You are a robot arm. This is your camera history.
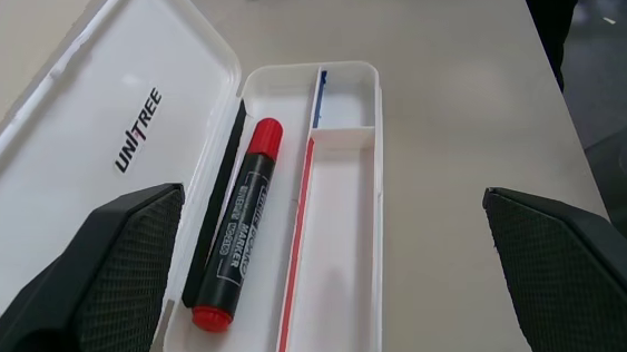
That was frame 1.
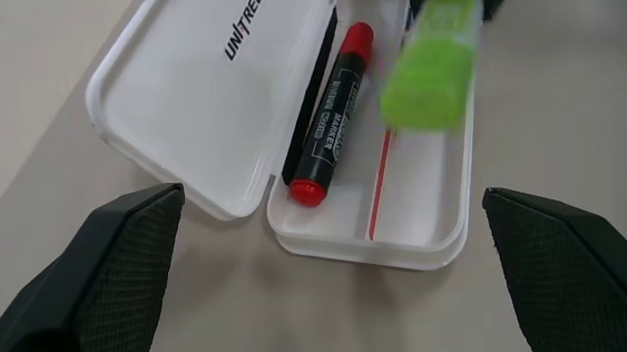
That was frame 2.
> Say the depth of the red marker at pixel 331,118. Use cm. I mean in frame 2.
24.0 cm or so.
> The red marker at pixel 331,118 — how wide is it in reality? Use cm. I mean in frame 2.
Just about 1.8 cm.
